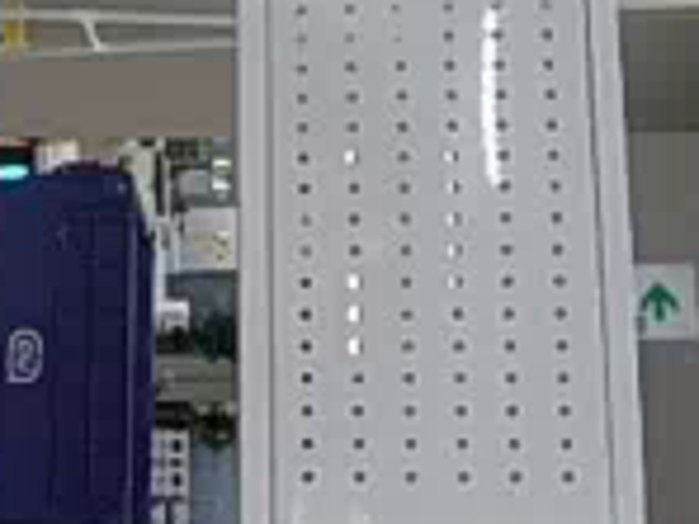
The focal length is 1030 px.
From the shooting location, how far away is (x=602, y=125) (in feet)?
1.816

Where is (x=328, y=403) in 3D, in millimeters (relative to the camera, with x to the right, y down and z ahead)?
(-12, 69, 508)

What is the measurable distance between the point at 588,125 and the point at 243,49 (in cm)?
17.6

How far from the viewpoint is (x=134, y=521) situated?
1.349 metres

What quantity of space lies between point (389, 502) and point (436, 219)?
0.141 meters

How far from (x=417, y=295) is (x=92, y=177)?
0.965 metres

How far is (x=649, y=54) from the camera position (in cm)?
270.0

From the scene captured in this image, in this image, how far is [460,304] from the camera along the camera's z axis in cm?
52.7

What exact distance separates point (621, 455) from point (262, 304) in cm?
18.4

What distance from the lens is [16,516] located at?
1.283 meters

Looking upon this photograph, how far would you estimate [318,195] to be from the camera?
52.7 cm

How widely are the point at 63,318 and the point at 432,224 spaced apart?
0.924m

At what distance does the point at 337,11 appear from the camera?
546 millimetres

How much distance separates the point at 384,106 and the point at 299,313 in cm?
11.4

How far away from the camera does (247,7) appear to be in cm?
54.1

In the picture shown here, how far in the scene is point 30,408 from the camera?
1318 mm

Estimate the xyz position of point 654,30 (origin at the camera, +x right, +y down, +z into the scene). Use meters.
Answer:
(0.661, -0.519, 2.562)

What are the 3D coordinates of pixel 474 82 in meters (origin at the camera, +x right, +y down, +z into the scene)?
(0.058, -0.090, 0.548)
